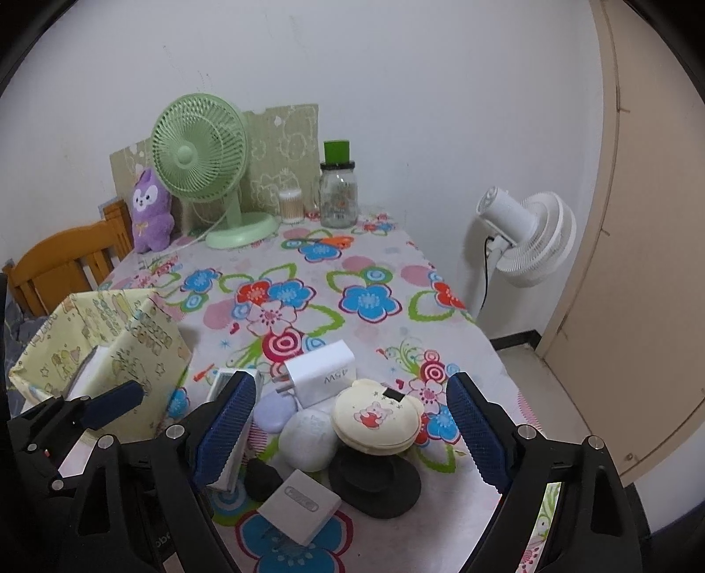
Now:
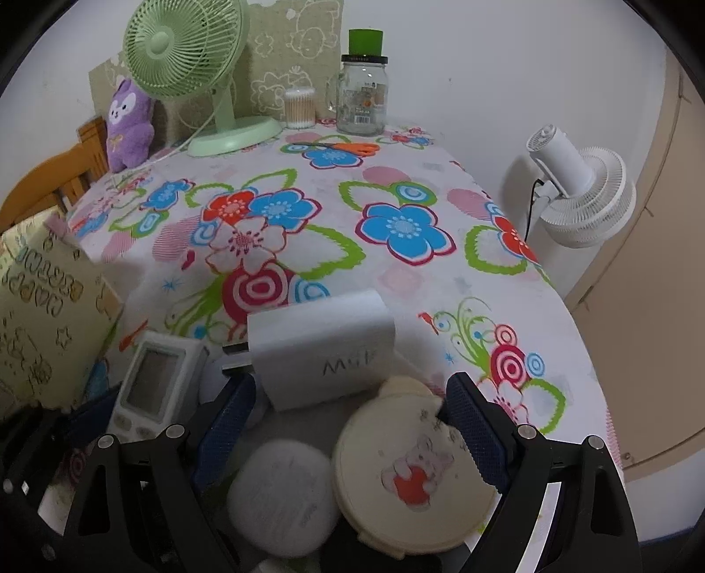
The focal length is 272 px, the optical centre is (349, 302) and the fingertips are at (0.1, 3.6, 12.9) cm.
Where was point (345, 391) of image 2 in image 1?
[336, 387]
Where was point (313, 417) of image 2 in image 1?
[321, 405]
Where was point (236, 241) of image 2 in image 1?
[265, 316]
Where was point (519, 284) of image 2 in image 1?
[445, 325]
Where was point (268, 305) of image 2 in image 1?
[291, 352]
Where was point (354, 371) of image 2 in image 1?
[338, 379]
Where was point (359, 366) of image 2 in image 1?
[340, 377]
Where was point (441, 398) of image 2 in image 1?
[386, 387]
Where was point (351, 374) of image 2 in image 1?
[337, 381]
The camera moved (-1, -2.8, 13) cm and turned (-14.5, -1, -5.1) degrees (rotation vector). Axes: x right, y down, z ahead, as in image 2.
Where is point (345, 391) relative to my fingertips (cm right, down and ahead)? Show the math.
Same point in image 1: (336, 387)
Lens distortion: small
Without the rotation = (336, 387) rotated by (14.5, 1, 5.1) degrees = (337, 314)
Shift in y = 314 − 391 = -77 px
Pixels from centre = 314 − 302 = 12 px
Depth = (focal length × move down − pixels from centre × move ahead) ÷ shift = (272 × (-2.8) − 12 × 13) ÷ (-77) = (-761.6 − 156) ÷ (-77) = -917.6 ÷ (-77) = 11.9 cm
Right of the camera ≈ -0.2 cm
Down from the camera ≈ 4.1 cm
From the fingertips = (right, down, depth) − fingertips = (-0.2, 4.1, 11.9) − (0.1, 3.6, 12.9) = (-0.3, 0.5, -1.0) cm
Would closing now pinch that exact spot? yes
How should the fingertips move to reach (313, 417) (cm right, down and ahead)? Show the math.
Same point in image 1: (321, 405)
Lens distortion: small
Without the rotation = (321, 405) rotated by (14.5, 1, 5.1) degrees = (322, 329)
Shift in y = 329 − 417 = -88 px
Pixels from centre = 329 − 302 = 27 px
Depth = (focal length × move down − pixels from centre × move ahead) ÷ shift = (272 × (-2.8) − 27 × 13) ÷ (-88) = (-761.6 − 351) ÷ (-88) = -1112.6 ÷ (-88) = 12.6 cm
Right of the camera ≈ -1.8 cm
Down from the camera ≈ 5.7 cm
From the fingertips = (right, down, depth) − fingertips = (-1.8, 5.7, 12.6) − (0.1, 3.6, 12.9) = (-1.9, 2.1, -0.3) cm
Would closing now pinch that exact spot? no
